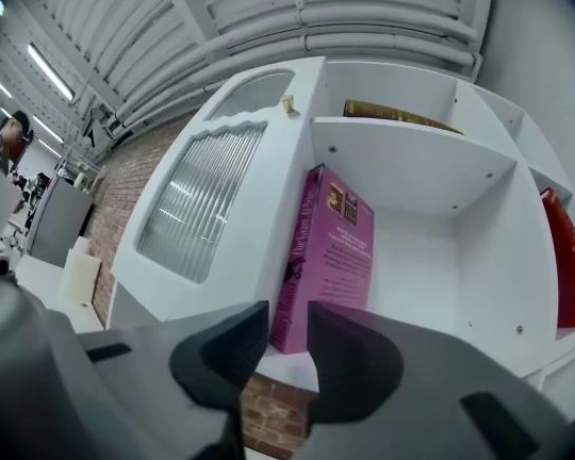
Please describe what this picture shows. A dark gripper is positioned in front of a white shelving unit that holds books, inside a room with brick and white surfaces.
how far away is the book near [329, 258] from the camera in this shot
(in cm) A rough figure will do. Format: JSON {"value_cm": 20}
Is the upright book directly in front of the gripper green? No, it is purple.
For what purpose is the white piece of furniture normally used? It is normally used for storing or displaying items.
